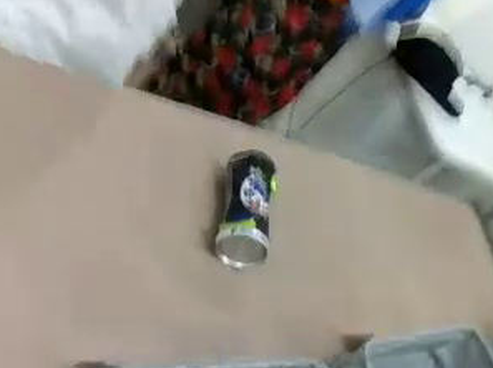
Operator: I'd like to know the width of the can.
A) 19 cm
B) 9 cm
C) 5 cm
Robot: C
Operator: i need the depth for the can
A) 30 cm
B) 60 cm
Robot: B
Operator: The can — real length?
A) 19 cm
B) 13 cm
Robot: B
